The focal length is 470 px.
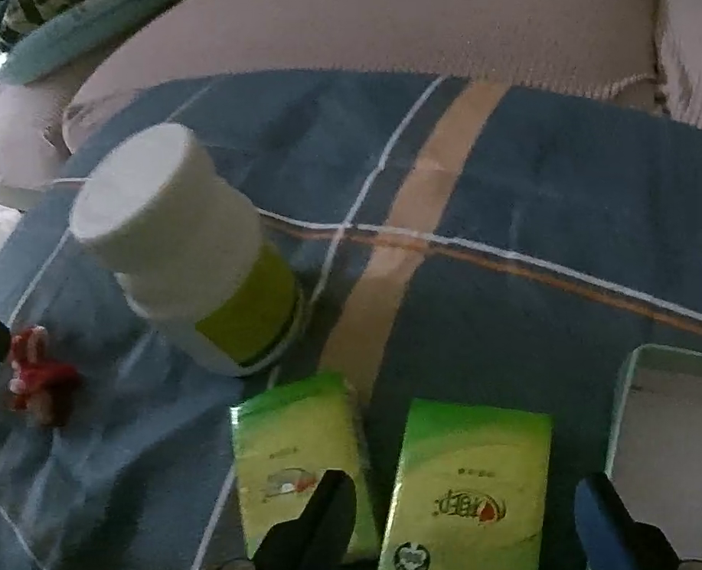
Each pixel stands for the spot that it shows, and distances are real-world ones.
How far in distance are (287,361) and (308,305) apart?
2.6 cm

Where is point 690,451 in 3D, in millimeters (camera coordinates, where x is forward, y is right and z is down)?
(120, 112, 54)

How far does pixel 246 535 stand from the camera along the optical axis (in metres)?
0.14

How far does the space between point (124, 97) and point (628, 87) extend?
1.742 feet

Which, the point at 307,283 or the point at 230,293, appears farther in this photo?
the point at 307,283

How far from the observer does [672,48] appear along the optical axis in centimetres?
32.2

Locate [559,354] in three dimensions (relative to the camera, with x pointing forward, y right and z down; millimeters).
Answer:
(153, 73, 24)

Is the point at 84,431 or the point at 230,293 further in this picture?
the point at 84,431

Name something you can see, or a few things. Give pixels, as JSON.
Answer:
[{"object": "clear box", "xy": [628, 421]}]

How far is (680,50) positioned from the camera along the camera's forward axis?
316 mm

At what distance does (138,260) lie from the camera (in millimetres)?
130

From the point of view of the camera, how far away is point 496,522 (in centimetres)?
11.2

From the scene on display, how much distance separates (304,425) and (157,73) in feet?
1.56

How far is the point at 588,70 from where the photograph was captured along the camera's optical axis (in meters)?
0.30

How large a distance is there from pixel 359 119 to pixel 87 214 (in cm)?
17.8

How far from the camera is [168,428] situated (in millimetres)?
185

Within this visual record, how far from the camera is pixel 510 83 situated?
26.9 centimetres

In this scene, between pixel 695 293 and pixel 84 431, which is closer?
pixel 695 293
